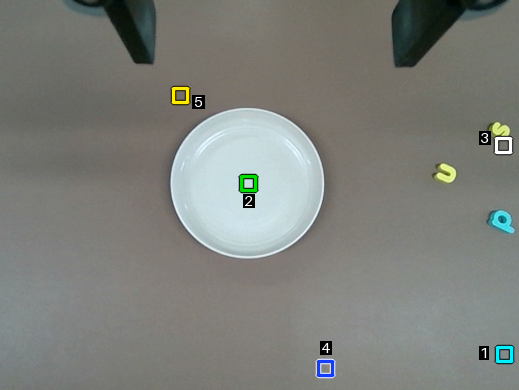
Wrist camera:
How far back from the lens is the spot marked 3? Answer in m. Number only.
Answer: 0.580
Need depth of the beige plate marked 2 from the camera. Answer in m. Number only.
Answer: 0.542
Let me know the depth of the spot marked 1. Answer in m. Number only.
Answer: 0.529
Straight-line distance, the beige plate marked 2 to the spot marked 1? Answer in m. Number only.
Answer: 0.400
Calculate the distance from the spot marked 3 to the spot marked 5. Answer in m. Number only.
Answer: 0.457
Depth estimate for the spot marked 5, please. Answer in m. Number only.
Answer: 0.562
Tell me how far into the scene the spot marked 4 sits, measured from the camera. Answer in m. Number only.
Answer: 0.512
